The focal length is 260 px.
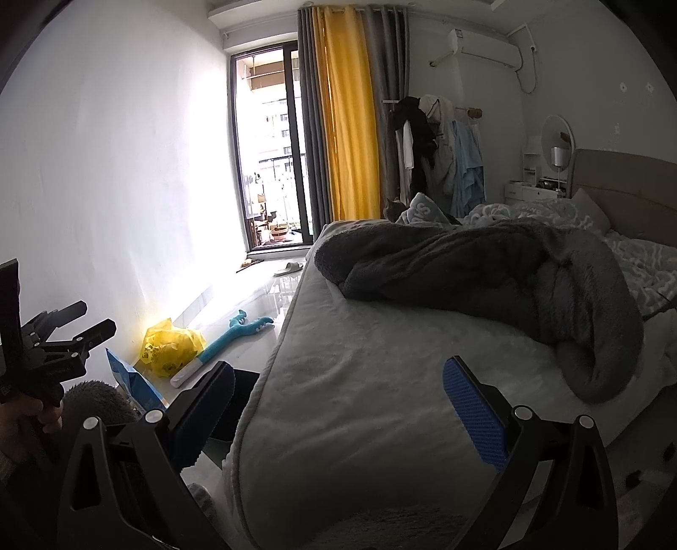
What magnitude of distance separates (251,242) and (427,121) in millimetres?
2052

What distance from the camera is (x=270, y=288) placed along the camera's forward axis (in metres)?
1.828

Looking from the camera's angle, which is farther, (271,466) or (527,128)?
(527,128)

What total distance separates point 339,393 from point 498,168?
8.535ft

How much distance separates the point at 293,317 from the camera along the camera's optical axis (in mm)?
540

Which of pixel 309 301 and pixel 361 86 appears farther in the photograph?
pixel 361 86

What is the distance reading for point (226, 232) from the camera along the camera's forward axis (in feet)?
6.843

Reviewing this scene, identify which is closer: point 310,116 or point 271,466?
point 271,466

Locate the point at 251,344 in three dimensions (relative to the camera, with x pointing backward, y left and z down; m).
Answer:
(-1.204, 0.433, 0.288)

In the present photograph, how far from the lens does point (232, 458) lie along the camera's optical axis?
0.248 meters

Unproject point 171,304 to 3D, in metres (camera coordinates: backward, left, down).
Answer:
(-1.261, 0.962, 0.111)

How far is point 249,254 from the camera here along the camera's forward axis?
2514mm

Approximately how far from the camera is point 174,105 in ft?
3.689

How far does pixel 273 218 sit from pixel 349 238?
289.6 centimetres

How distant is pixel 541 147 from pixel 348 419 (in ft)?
9.107

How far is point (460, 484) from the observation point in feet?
0.596

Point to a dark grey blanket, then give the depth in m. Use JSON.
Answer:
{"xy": [485, 276], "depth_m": 0.485}

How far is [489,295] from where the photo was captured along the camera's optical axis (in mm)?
461
